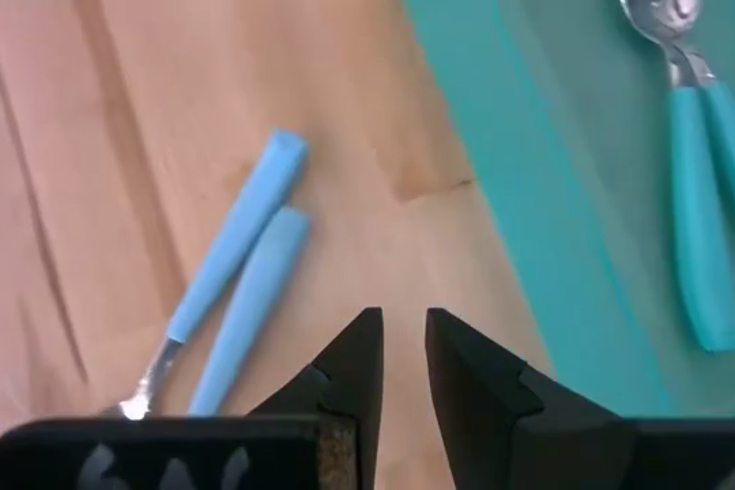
Operator: Suppose the green tray near column 550, row 76 gets nudged to the left in the picture; would it end up more centred?
Robot: yes
Operator: If only the left half of the picture were kept, would the teal-green handle near column 705, row 276 be cropped out?
Robot: yes
Operator: Which way does the teal-green handle near column 705, row 276 slide in the picture if it's pulled toward the pale blue handle near column 270, row 183, left or right?
Robot: left
Operator: With 12 o'clock as straight ahead, which is closer to the direction of the green tray near column 550, row 76 for a viewer in front of the camera looking back at it: 3 o'clock or 9 o'clock?
Robot: 9 o'clock
